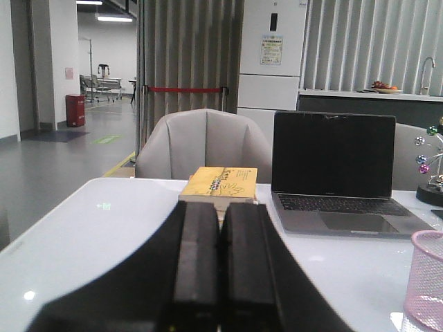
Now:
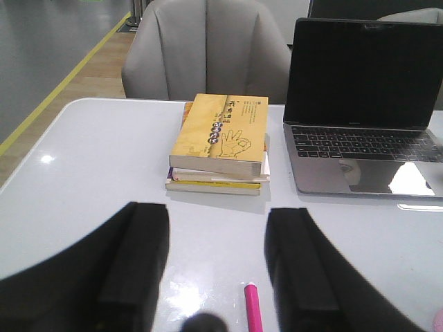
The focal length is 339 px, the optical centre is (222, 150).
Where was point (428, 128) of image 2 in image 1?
[392, 198]
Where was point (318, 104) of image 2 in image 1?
[297, 176]
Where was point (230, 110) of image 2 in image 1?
[226, 174]
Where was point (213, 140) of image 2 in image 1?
[214, 188]
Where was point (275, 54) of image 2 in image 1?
[262, 153]
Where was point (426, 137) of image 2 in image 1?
[390, 202]
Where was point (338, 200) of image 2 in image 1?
[319, 236]
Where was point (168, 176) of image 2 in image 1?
hidden
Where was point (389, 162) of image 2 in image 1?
[359, 214]
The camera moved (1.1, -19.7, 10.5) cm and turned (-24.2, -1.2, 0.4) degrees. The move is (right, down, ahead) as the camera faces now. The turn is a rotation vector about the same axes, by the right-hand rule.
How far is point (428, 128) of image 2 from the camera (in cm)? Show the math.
Same point in image 1: (392, 198)
Lens distortion: small
Without the rotation = (392, 198) rotated by (24.2, 1.2, -0.4) degrees = (406, 50)
Shift in y = 50 - 128 = -78 px
Pixels from centre = 50 - 150 = -100 px
Depth = (focal length · move down - pixels from centre · move ahead) / shift = (339 · (-19.7) - (-100) · 10.5) / (-78) = (-6678.3 - (-1050)) / (-78) = -5628.3 / (-78) = 72.2 cm
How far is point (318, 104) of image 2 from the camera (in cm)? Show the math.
Same point in image 1: (297, 176)
Lens distortion: small
Without the rotation = (297, 176) rotated by (24.2, 1.2, -0.4) degrees = (309, 27)
Shift in y = 27 - 104 = -77 px
Pixels from centre = 27 - 150 = -123 px
Depth = (focal length · move down - pixels from centre · move ahead) / shift = (339 · (-19.7) - (-123) · 10.5) / (-77) = (-6678.3 - (-1291.5)) / (-77) = -5386.8 / (-77) = 70.0 cm
